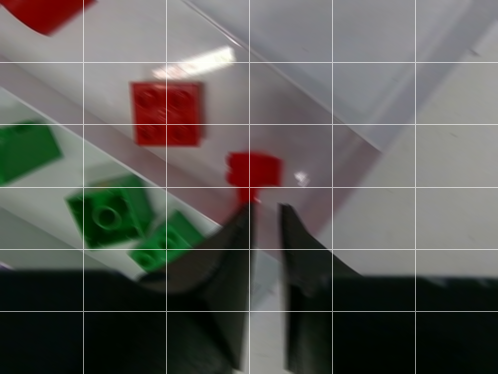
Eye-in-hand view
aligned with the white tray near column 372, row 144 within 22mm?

no

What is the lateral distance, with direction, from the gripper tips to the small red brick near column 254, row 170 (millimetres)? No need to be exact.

left 9

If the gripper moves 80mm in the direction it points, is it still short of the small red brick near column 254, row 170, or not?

no

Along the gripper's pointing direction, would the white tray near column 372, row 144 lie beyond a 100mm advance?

no

